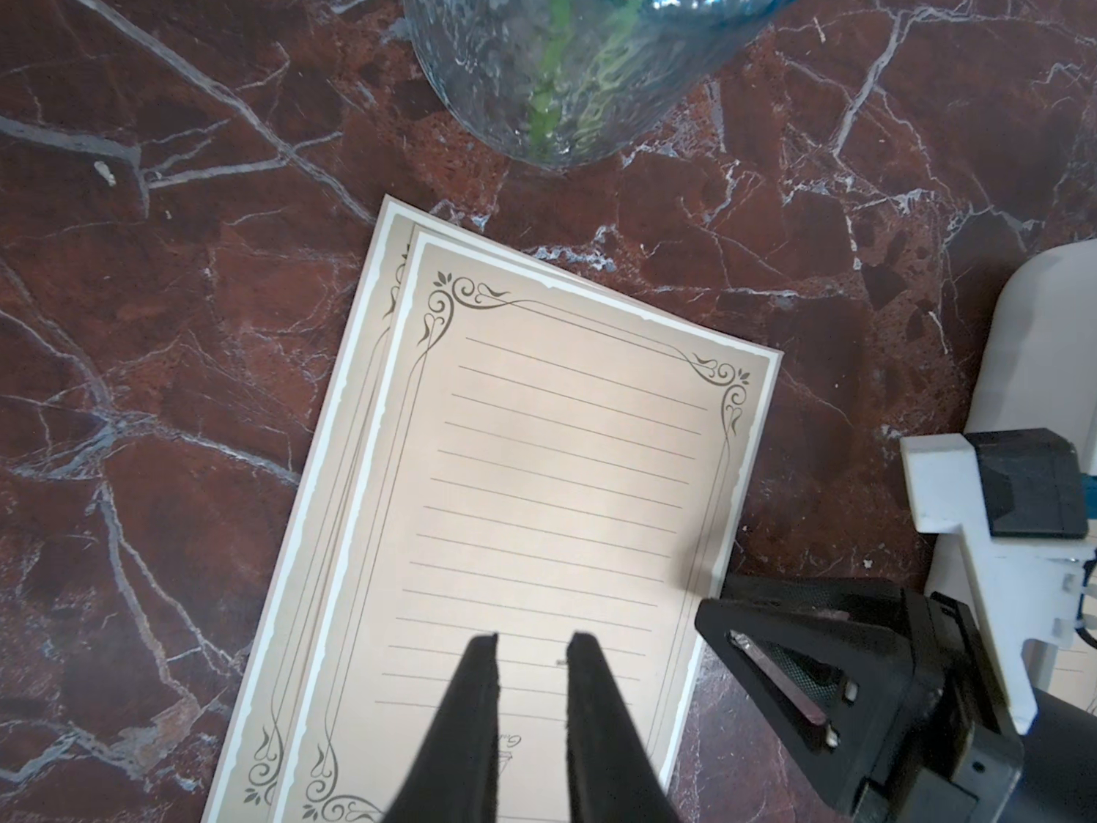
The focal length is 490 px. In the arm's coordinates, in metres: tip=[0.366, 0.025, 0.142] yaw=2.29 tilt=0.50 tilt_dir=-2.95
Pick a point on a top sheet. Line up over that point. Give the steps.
Top sheet: pixel (555, 476)
Going straight down, the gripper lands at: (458, 489)
Error right in the image ~ 0.044 m
Error up in the image ~ 0.002 m
Image right, in the arm's axes = (cos(yaw), sin(yaw)) = (cos(2.29), sin(2.29)) = (-0.659, 0.752)
Image up, in the arm's axes = (-sin(yaw), cos(yaw)) = (-0.752, -0.659)
Move = error right * image right + error up * image up = 0.044 * (-0.659, 0.752) + 0.002 * (-0.752, -0.659) = (-0.030, 0.032) m
Target = tip + move = (0.366, 0.025) + (-0.030, 0.032) = (0.336, 0.057) m
Distance to move = sqrt((-0.030)**2 + 0.032**2) = 0.044 m
Already lined up (within 0.02 m)? 0.044 >= 0.02, so no
